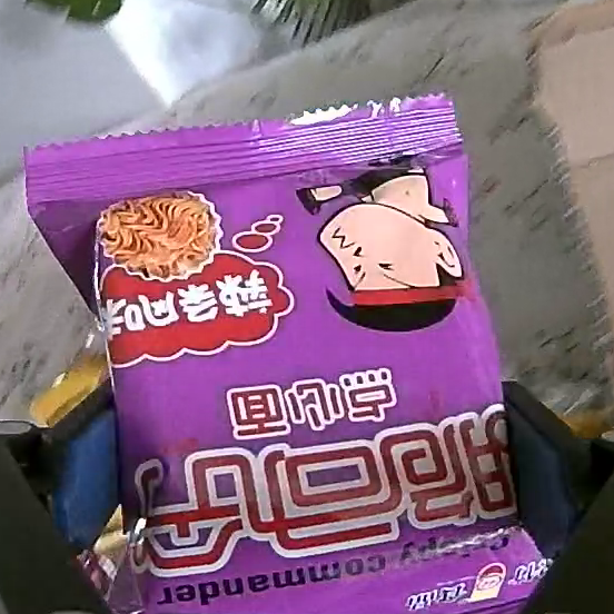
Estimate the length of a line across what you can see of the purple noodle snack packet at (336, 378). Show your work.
Actual size ≈ 5.9 cm
Opposite edges: (115, 424), (496, 345)
Size in pixels = sqrt((496 - 115)^2 + (424 - 345)^2) = 389 px
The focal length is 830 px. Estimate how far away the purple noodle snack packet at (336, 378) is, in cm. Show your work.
Depth = focal length * actual size / size in pixels = 830 * 5.9 / 389 = 12.6 cm
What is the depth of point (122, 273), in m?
0.130
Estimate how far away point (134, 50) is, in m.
0.512
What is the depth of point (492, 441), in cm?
11.7
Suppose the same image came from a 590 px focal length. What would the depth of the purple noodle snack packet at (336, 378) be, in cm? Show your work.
Depth = focal length * actual size / size in pixels = 590 * 5.9 / 389 = 8.9 cm
